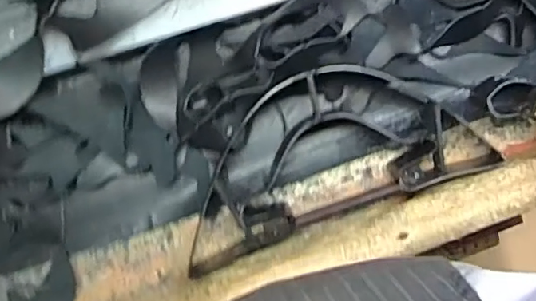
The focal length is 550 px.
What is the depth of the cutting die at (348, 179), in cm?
45.1
